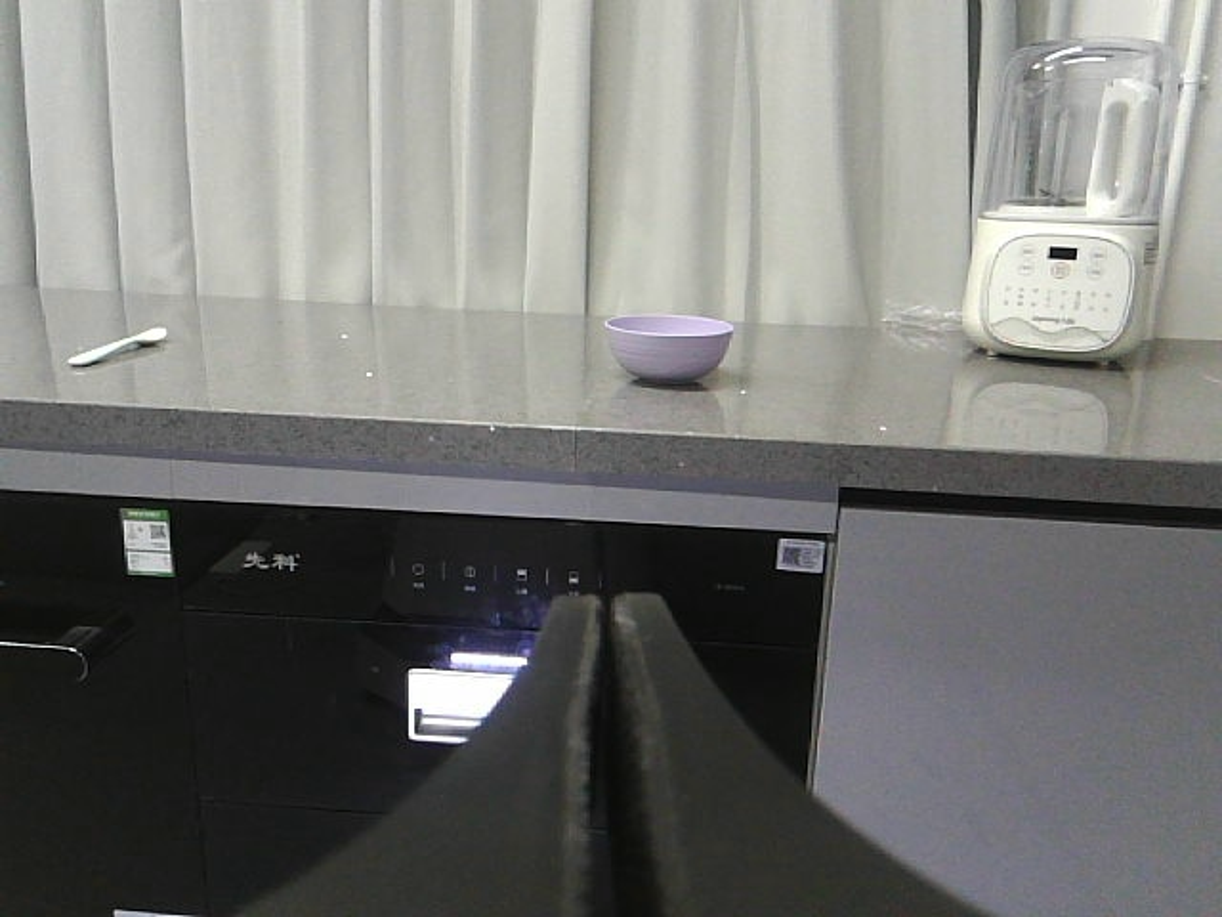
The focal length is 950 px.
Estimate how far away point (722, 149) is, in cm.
136.2
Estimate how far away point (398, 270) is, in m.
1.427
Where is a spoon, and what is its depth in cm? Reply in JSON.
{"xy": [155, 335], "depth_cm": 108.2}
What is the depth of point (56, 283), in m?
1.490
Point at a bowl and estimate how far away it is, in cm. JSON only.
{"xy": [659, 348], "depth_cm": 92.3}
